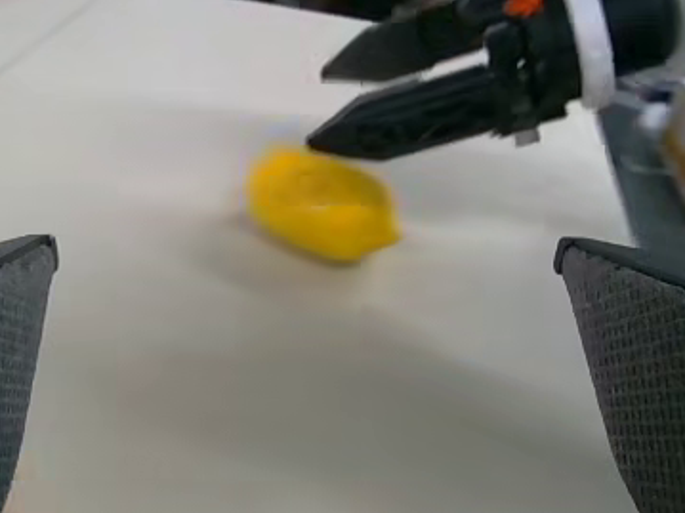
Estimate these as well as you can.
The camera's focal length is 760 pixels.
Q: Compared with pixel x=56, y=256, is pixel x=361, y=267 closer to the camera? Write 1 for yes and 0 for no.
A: 0
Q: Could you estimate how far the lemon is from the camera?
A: 34.0 centimeters
